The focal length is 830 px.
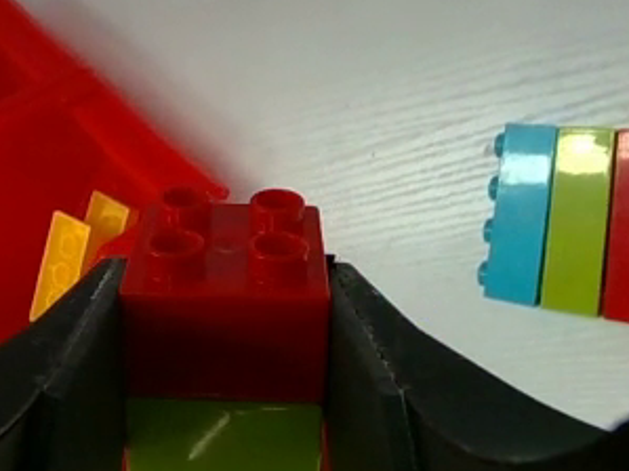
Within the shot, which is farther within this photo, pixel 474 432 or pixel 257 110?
pixel 257 110

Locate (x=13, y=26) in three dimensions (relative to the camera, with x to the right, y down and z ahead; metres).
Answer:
(-0.178, -0.123, 0.467)

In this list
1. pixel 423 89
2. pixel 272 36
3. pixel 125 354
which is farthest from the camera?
pixel 272 36

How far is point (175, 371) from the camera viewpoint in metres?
0.128

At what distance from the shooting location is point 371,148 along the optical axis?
37.1 cm

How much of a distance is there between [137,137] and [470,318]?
0.595 feet

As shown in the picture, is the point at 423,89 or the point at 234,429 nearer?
the point at 234,429

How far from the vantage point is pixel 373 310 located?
118 millimetres

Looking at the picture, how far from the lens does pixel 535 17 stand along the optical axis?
12.97 inches

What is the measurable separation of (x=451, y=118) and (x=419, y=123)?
0.015 m

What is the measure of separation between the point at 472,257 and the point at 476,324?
0.088 feet

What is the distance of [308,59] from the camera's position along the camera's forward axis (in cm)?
39.1

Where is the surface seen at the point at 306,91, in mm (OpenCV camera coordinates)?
(-4, -68, 391)

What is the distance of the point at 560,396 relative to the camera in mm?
324

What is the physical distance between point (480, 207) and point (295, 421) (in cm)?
22.4

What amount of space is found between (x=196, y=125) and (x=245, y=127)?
0.110 feet

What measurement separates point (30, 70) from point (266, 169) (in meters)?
0.150

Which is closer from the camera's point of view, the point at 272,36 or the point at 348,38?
the point at 348,38

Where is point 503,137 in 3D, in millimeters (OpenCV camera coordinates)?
(68, -36, 308)

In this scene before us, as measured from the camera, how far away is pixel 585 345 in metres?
0.319

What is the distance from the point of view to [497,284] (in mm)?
305

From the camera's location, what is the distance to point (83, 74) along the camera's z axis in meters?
0.434

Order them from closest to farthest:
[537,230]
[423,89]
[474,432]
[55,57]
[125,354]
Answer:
[474,432] < [125,354] < [537,230] < [423,89] < [55,57]
